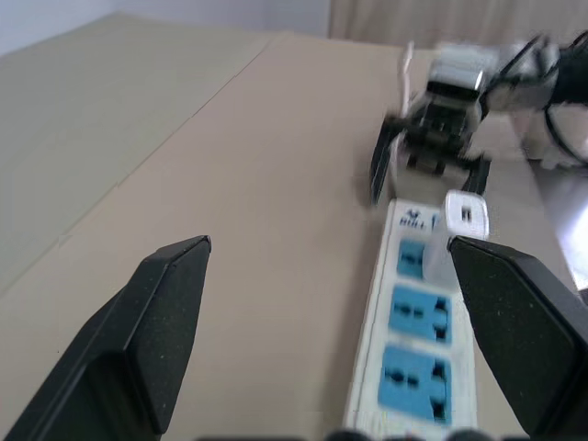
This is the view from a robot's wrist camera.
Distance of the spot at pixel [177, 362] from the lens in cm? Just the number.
7.6
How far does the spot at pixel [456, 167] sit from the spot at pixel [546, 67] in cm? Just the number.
13.1
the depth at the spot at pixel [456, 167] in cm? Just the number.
32.6
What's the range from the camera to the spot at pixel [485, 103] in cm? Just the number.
35.3
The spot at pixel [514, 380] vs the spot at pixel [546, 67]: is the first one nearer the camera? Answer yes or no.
Yes
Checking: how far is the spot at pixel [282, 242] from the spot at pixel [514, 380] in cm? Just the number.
22.8
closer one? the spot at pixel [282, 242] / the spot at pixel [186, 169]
spot at pixel [282, 242]
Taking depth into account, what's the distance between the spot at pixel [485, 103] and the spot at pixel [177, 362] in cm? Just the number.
37.9
